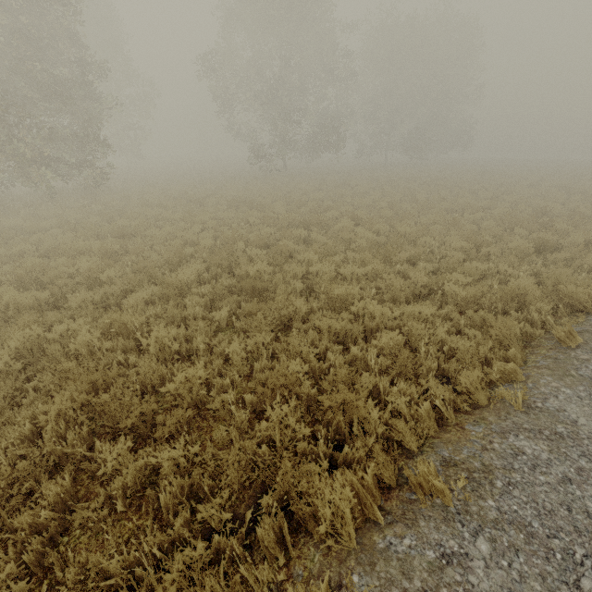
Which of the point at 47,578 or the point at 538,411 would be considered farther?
the point at 538,411

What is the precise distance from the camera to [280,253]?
29.0 ft

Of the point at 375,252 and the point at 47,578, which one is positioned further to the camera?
the point at 375,252

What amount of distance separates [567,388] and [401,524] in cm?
297

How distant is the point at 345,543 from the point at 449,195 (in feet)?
63.8

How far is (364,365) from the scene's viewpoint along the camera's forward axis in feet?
15.8

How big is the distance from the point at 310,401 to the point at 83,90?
827 inches

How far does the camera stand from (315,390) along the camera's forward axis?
414 centimetres

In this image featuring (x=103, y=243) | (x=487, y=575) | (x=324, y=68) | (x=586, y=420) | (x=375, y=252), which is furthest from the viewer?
(x=324, y=68)

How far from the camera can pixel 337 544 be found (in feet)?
8.45

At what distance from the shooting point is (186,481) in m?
3.12

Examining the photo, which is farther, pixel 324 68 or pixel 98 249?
pixel 324 68

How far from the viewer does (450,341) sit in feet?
16.5

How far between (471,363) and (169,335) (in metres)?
5.10

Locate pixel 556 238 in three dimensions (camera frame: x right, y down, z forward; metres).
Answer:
(8.06, -1.79, 9.16)

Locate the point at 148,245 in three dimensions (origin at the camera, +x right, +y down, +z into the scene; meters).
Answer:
(-5.11, -1.74, 10.24)

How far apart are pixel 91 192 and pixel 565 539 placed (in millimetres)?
24546

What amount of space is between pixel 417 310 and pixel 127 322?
5.48m

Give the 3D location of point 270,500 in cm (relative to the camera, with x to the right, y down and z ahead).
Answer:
(-23, 188, 271)

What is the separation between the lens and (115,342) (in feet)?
16.6

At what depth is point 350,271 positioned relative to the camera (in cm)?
730

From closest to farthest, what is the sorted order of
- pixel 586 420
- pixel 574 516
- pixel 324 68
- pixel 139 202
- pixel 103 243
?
pixel 574 516 → pixel 586 420 → pixel 103 243 → pixel 139 202 → pixel 324 68

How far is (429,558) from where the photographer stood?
228 cm
